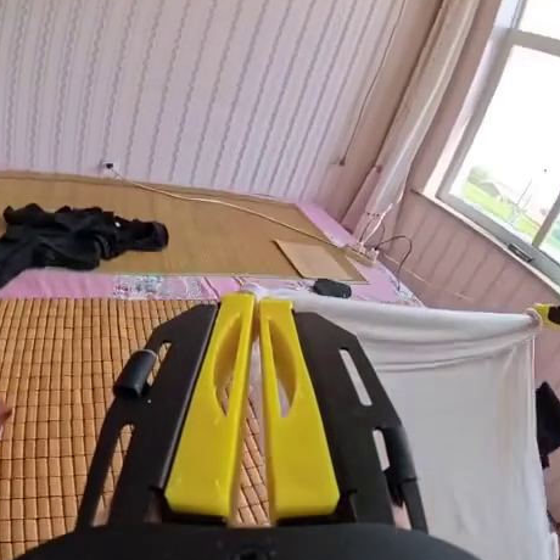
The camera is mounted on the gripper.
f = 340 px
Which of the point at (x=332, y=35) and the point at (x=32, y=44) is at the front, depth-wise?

point at (x=32, y=44)

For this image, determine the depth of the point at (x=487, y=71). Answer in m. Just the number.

1.9

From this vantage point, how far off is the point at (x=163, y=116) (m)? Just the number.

1.7

